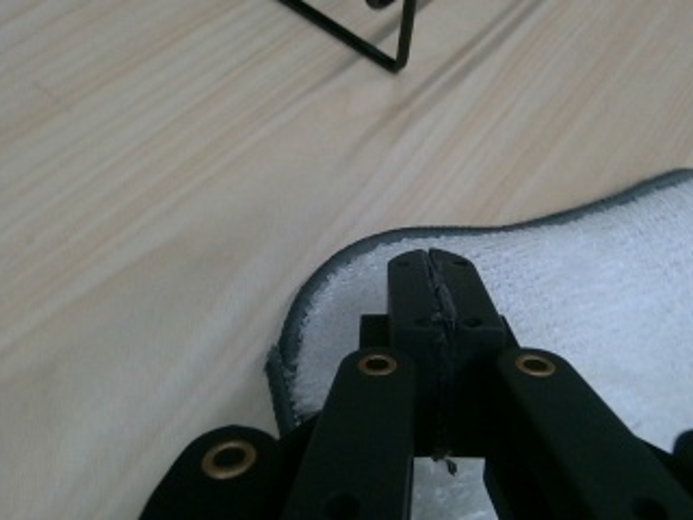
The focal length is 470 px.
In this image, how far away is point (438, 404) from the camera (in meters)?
0.079

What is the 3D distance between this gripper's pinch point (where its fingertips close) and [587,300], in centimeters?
5.8

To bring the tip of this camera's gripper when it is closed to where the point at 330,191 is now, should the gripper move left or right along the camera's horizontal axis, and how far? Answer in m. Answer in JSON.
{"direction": "left", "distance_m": 0.024}

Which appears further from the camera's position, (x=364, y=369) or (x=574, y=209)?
(x=574, y=209)

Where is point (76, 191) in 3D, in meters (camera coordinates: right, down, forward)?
(-0.081, -0.021, 0.148)

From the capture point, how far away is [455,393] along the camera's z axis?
0.079 m

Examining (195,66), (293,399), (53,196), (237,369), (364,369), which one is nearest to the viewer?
(364,369)

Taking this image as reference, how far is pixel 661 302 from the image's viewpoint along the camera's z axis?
13.5 centimetres

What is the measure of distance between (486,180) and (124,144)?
0.387 ft

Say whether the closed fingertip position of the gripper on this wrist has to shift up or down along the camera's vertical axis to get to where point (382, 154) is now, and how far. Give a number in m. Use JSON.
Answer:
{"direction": "up", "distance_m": 0.043}

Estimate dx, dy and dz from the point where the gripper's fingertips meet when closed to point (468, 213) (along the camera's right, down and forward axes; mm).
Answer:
(20, -22, 36)

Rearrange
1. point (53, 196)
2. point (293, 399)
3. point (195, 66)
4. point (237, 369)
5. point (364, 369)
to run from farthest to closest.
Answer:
point (195, 66), point (53, 196), point (237, 369), point (293, 399), point (364, 369)

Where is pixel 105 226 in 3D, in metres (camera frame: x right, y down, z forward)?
(-0.070, -0.010, 0.143)

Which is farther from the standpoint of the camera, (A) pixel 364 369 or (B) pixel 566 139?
(B) pixel 566 139

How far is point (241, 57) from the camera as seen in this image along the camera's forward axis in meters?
0.174

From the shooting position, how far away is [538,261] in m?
0.138

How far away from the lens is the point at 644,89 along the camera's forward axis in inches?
6.86

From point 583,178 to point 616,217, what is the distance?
18mm

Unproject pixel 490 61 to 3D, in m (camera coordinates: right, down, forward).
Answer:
(0.056, -0.077, 0.177)

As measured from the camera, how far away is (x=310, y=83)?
0.170m

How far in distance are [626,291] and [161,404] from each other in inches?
5.32

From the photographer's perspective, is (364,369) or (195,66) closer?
(364,369)

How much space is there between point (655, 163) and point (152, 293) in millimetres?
172

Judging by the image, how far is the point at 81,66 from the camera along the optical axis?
0.170 meters

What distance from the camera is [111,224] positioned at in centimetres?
14.4

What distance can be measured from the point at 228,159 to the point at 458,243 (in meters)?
0.078

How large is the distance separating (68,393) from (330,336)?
69 mm
